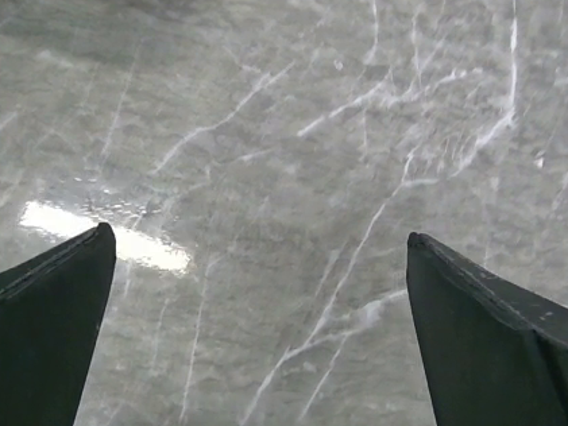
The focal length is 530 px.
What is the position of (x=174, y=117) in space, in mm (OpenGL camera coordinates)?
(-74, 64, -352)

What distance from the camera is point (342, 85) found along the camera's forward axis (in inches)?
15.25

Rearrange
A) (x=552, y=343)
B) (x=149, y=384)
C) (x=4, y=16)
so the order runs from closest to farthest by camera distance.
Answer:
(x=552, y=343) → (x=149, y=384) → (x=4, y=16)

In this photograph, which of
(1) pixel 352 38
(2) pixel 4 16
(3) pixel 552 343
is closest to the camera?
(3) pixel 552 343

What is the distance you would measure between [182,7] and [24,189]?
166 millimetres

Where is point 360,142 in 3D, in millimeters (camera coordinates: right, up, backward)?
(56, 52, -381)

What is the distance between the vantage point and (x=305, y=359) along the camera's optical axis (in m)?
0.340

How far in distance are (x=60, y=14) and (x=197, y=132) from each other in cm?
12.4

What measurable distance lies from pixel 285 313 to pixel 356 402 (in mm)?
72

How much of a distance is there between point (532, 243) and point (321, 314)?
0.174 meters

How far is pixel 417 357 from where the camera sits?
1.173 ft

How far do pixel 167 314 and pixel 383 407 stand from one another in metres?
0.150

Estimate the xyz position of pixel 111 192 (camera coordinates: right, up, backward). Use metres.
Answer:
(-0.109, 0.013, -0.333)

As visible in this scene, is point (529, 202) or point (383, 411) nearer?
point (383, 411)

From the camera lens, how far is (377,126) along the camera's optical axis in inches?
15.23

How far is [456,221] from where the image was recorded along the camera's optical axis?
0.386 metres

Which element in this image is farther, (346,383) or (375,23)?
(375,23)

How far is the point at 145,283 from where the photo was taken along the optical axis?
32.7cm

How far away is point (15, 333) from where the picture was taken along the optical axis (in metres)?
0.097

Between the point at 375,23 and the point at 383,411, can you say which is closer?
the point at 383,411

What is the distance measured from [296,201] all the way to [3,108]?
0.649 feet

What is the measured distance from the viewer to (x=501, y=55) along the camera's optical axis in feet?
1.403

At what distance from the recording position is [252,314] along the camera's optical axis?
1.110ft
